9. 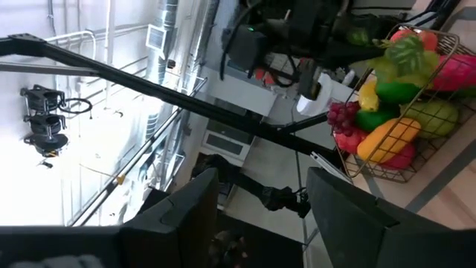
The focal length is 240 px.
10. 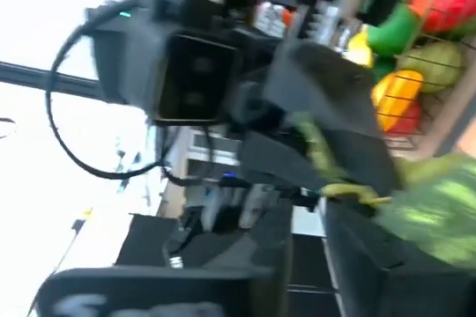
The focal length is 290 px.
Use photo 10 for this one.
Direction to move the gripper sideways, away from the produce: left.
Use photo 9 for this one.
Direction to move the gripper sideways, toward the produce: right.
